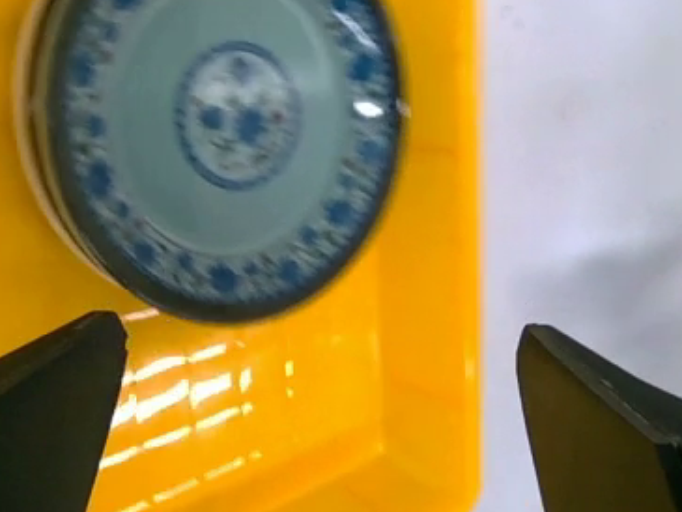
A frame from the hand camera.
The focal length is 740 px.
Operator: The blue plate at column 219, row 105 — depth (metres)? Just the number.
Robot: 0.262
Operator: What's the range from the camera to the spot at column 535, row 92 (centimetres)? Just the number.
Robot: 44.1
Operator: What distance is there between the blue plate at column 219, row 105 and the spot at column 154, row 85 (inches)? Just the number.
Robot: 1.0
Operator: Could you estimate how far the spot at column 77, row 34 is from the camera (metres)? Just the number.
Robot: 0.218
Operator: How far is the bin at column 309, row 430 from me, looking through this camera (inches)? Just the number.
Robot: 14.5
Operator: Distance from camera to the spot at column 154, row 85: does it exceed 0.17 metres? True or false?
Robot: true
